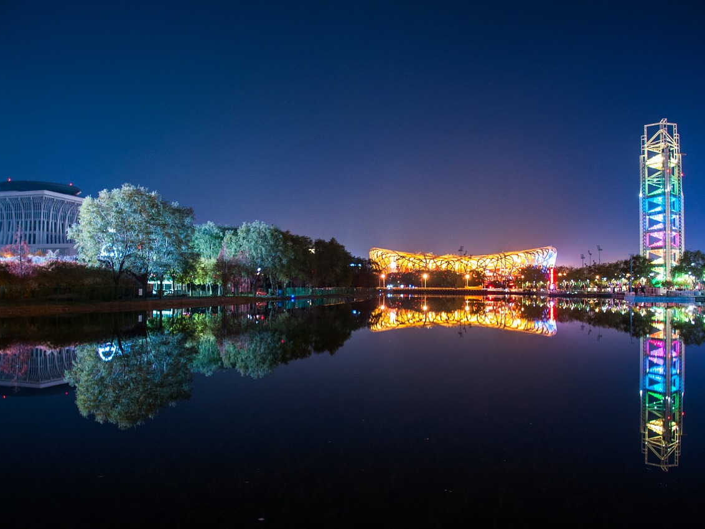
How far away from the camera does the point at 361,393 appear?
845 centimetres

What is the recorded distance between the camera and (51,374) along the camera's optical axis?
9890 mm

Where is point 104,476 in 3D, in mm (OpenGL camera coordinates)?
(-2319, -1984, -4808)

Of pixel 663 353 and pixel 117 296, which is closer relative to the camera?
pixel 663 353

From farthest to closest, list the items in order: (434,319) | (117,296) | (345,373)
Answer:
(117,296)
(434,319)
(345,373)

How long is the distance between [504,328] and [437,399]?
1417cm

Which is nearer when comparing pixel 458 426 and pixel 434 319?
pixel 458 426

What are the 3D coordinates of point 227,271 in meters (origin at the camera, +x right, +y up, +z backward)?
(-10.94, -0.63, -44.96)

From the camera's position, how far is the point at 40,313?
1076 inches

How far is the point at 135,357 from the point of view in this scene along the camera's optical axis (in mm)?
11740

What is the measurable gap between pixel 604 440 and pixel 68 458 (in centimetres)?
586

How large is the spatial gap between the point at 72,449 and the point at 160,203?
32.5 meters

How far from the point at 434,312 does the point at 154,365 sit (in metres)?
25.1

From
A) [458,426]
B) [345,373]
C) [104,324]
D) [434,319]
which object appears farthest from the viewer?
[434,319]

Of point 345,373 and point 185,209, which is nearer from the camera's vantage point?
point 345,373

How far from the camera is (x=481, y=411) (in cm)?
724

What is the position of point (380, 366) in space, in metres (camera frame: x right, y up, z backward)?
(0.60, -2.21, -11.14)

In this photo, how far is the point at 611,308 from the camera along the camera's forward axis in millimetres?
38067

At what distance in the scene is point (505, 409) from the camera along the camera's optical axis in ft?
24.0

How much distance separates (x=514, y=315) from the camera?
29955 mm

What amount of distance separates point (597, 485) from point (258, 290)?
62.6 metres

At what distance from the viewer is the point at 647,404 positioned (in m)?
7.64

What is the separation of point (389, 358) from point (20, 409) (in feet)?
24.7
